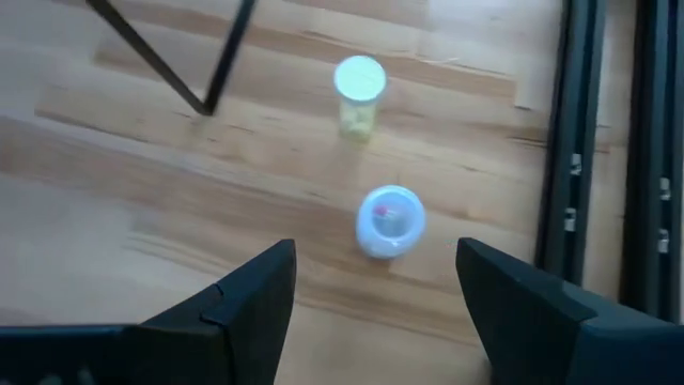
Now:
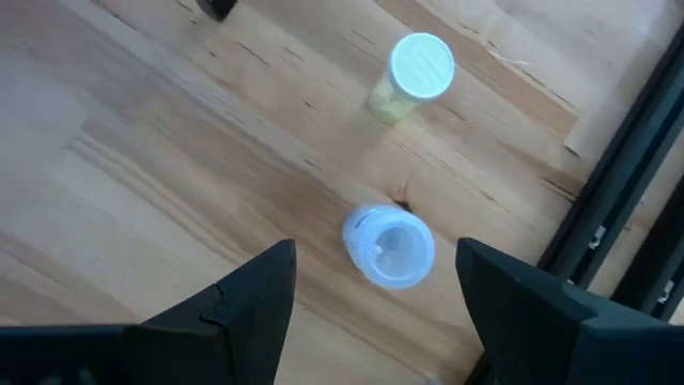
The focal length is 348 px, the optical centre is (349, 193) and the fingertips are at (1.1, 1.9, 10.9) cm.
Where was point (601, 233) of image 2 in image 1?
[578, 160]
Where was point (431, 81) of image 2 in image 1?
[370, 87]
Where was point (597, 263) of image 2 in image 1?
[586, 186]
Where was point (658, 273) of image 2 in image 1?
[649, 175]
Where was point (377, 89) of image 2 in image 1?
[343, 117]
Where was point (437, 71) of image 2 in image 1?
[371, 77]
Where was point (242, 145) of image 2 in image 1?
[255, 199]
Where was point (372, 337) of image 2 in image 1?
[418, 325]
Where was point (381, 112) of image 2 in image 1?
[351, 133]
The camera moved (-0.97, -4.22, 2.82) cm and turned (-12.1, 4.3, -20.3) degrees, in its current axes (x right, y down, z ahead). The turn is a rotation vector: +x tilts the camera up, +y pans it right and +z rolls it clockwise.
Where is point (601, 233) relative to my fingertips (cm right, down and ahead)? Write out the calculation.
Match in image 1: (578, 160)
Lens distortion: small
With the camera's turn undone = (578, 160) rotated by (12.1, -4.3, 20.3) degrees = (556, 165)
Disparity in y = 165 − 233 = -68 px
Pixels from centre = 165 − 193 = -28 px
Depth = (focal length × move down − pixels from centre × move ahead) ÷ disparity = (348 × (-4.22) − (-28) × 2.82) ÷ (-68) = (-1468.56 − (-78.96)) ÷ (-68) = -1389.6 ÷ (-68) = 20.4 cm
Right of the camera = (x − centre x) × depth ÷ focal length = (601 − 349) × 20.4 ÷ 348 = 14.8 cm
Down from the camera = (y − centre y) × depth ÷ focal length = (233 − 193) × 20.4 ÷ 348 = 2.3 cm
From the fingertips = (right, down, depth) − fingertips = (14.8, 2.3, 20.4) − (1.1, 1.9, 10.9) = (13.7, 0.4, 9.5) cm
If I closed now, would that point be between the fingertips? no
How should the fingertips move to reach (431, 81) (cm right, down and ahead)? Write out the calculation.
Match in image 1: (370, 87)
Lens distortion: small
With the camera's turn undone = (370, 87) rotated by (12.1, -4.3, 20.3) degrees = (397, 13)
Disparity in y = 13 − 81 = -68 px
Pixels from centre = 13 − 193 = -180 px
Depth = (focal length × move down − pixels from centre × move ahead) ÷ disparity = (348 × (-4.22) − (-180) × 2.82) ÷ (-68) = (-1468.56 − (-507.6)) ÷ (-68) = -960.96 ÷ (-68) = 14.1 cm
Right of the camera = (x − centre x) × depth ÷ focal length = (431 − 349) × 14.1 ÷ 348 = 3.3 cm
Down from the camera = (y − centre y) × depth ÷ focal length = (81 − 193) × 14.1 ÷ 348 = -4.5 cm
From the fingertips = (right, down, depth) − fingertips = (3.3, -4.5, 14.1) − (1.1, 1.9, 10.9) = (2.2, -6.4, 3.2) cm
If I closed now, would that point be between the fingertips? no
